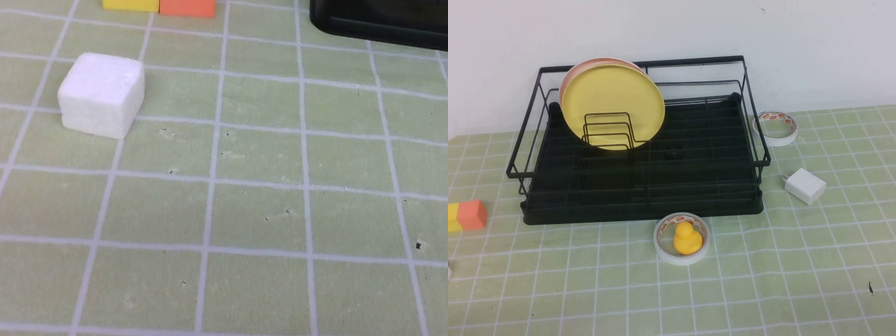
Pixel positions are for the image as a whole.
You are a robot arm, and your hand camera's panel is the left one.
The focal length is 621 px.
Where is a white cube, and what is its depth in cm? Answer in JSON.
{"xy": [101, 95], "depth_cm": 31.9}
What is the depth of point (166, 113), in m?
0.351
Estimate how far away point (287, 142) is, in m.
0.346
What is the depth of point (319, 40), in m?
0.424
